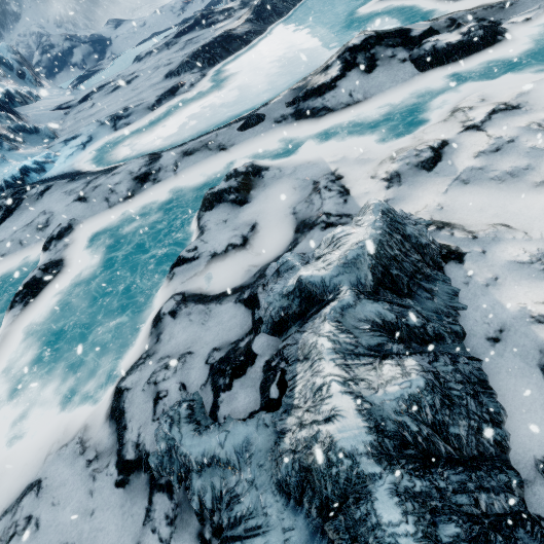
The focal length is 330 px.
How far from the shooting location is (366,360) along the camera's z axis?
2662 mm

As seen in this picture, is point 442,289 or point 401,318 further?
point 442,289

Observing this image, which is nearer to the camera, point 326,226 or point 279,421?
point 279,421

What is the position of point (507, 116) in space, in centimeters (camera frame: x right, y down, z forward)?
(379, -251, 518)

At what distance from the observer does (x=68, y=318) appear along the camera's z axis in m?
6.70

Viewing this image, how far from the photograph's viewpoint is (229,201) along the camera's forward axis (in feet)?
21.5

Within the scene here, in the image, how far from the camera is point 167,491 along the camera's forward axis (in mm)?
3233

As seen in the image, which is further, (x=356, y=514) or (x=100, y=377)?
(x=100, y=377)

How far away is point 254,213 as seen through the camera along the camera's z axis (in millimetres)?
6237

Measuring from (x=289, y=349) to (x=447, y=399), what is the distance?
4.40ft

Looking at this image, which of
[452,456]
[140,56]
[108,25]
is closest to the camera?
[452,456]

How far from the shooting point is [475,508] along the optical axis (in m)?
2.18

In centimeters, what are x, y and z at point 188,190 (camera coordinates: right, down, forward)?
(-215, -212, 836)

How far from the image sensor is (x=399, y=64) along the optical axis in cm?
780

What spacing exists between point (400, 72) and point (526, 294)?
6.69m

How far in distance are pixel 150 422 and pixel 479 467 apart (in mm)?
3077

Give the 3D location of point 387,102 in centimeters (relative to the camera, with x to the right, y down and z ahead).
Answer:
(270, -400, 752)

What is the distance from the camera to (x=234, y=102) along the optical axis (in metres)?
12.4

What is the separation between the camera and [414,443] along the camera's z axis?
227 centimetres

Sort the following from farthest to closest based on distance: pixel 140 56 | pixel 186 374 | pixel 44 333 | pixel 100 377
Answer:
pixel 140 56
pixel 44 333
pixel 100 377
pixel 186 374

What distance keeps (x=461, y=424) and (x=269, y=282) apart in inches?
91.6

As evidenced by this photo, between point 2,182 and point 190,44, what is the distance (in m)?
18.2

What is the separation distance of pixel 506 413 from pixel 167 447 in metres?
3.03
